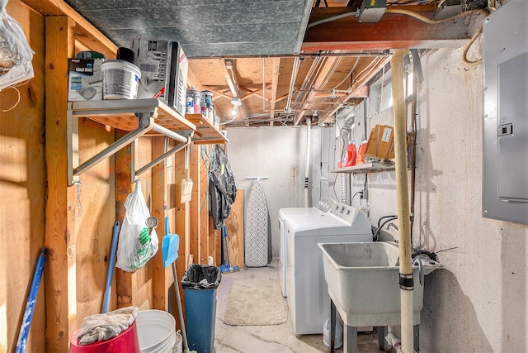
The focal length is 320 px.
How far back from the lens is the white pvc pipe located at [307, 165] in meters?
4.71 m
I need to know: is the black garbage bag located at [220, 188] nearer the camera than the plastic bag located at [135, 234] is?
no
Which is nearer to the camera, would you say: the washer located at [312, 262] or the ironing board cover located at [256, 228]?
the washer
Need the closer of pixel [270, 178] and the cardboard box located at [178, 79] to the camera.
the cardboard box located at [178, 79]
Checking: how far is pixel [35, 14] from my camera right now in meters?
1.42 m
